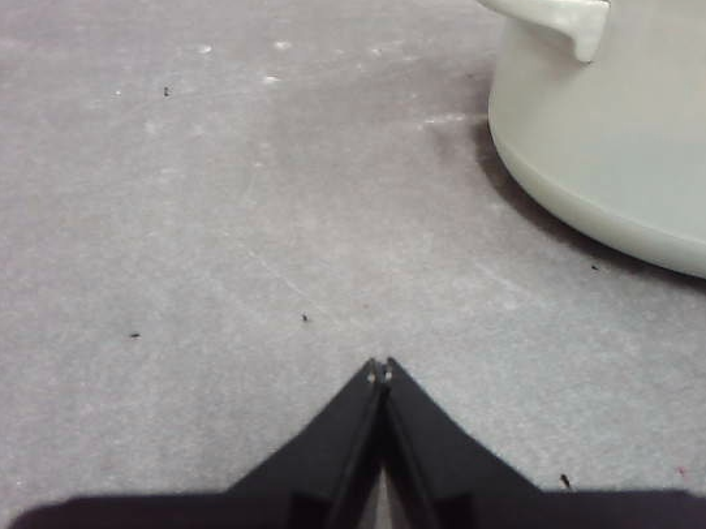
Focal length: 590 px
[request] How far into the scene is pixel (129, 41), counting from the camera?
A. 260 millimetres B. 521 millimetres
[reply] B. 521 millimetres
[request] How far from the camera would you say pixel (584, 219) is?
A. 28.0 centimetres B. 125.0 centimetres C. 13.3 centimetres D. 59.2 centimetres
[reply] A. 28.0 centimetres
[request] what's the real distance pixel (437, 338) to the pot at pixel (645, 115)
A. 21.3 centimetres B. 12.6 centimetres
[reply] B. 12.6 centimetres
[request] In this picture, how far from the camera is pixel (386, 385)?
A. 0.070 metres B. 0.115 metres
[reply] B. 0.115 metres
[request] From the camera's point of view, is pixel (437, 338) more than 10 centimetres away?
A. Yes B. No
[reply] A. Yes
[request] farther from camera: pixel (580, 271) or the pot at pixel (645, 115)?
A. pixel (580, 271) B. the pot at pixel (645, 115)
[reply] A. pixel (580, 271)
